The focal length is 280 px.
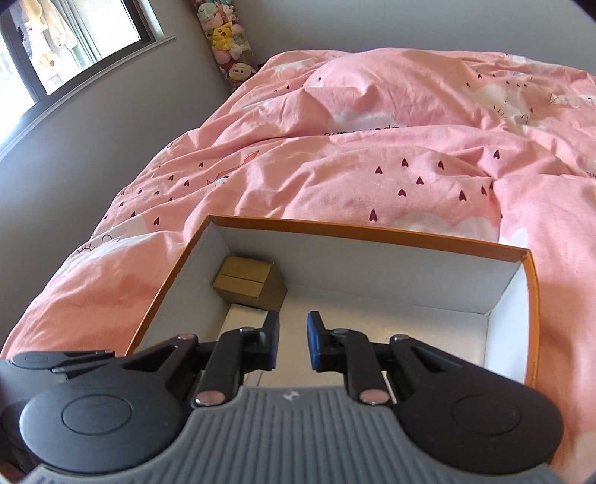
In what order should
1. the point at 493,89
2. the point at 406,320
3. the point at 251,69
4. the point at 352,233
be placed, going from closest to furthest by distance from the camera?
the point at 352,233 < the point at 406,320 < the point at 493,89 < the point at 251,69

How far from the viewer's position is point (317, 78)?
0.60 metres

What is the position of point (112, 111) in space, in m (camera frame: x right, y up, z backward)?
(-0.950, 0.734, -1.098)

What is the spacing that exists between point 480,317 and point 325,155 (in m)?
0.35

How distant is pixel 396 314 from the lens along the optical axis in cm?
27.4

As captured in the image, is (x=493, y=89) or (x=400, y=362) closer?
(x=400, y=362)

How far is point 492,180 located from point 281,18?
185.4 centimetres

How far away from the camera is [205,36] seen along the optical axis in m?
1.46

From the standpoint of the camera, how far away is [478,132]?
0.34m

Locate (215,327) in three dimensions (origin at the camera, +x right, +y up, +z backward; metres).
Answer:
(-0.090, -0.086, -0.302)

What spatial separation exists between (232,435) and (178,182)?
0.53 m

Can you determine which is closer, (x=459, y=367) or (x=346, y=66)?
(x=459, y=367)

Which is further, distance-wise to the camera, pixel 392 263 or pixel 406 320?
pixel 406 320

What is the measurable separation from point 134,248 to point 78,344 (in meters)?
0.16

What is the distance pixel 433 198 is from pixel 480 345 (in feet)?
0.58

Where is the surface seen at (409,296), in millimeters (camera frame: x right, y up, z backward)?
(116, -45, -261)

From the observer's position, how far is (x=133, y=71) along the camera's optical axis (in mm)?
1129

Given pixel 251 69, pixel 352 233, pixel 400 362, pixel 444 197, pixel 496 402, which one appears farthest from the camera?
pixel 251 69

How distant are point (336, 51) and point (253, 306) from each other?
1029 millimetres

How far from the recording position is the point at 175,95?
1.43 m

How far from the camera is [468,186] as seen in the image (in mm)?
293

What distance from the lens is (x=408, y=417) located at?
0.162ft

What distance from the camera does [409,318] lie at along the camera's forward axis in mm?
267
